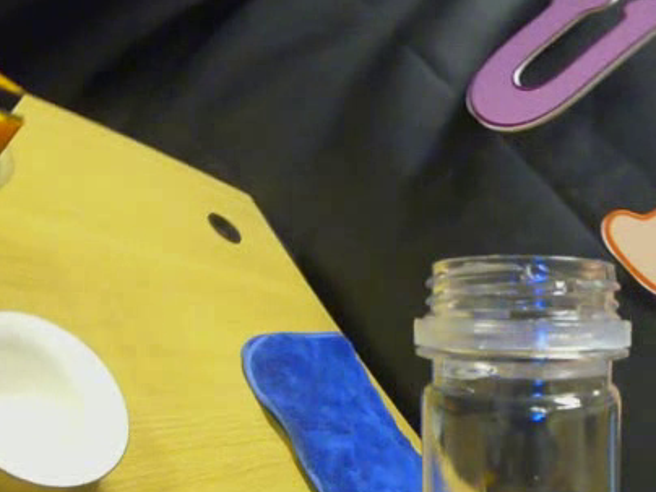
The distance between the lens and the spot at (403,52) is 31.0 inches.
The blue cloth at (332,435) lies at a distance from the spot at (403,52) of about 25.7 inches.
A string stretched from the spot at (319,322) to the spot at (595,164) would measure 16.2 inches.
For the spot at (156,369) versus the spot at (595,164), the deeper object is the spot at (595,164).
